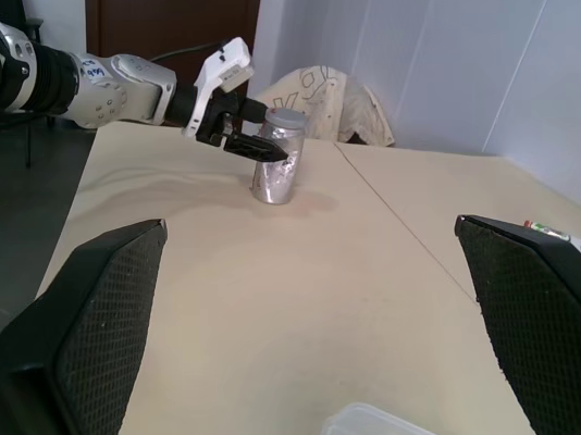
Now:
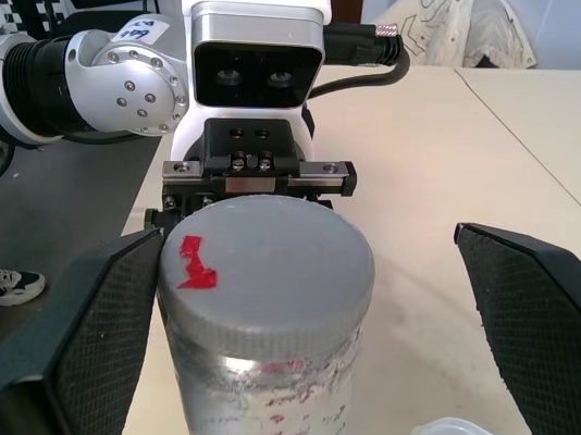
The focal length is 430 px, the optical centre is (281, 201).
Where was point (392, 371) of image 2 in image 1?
[305, 380]
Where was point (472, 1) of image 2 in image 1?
[344, 87]
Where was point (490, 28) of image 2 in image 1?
[359, 110]
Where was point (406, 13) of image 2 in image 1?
[289, 90]
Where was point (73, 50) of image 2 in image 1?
moved
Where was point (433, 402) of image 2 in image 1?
[338, 400]
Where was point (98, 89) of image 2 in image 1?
moved
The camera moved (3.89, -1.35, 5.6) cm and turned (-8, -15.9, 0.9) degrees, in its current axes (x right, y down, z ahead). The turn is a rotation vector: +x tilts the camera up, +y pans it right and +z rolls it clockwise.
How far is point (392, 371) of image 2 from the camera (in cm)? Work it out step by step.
Match in image 1: (305, 380)
Lens distortion: small
With the camera's turn undone = (305, 380) rotated by (8, 15.9, -0.9) degrees = (428, 319)
Disparity in y = 319 − 371 = -52 px
Pixels from centre = 319 − 201 = 118 px
Depth = (focal length × move down − pixels from centre × move ahead) ÷ disparity = (430 × (-1.35) − 118 × 5.6) ÷ (-52) = (-580.5 − 660.8) ÷ (-52) = -1241.3 ÷ (-52) = 23.9 cm
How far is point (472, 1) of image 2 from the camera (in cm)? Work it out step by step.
Match in image 1: (344, 87)
Lens distortion: small
With the camera's turn undone = (344, 87) rotated by (8, 15.9, -0.9) degrees = (479, 4)
Disparity in x = 479 − 472 = 7 px, too small to triangulate
Estimated depth ≈ 116.4 cm
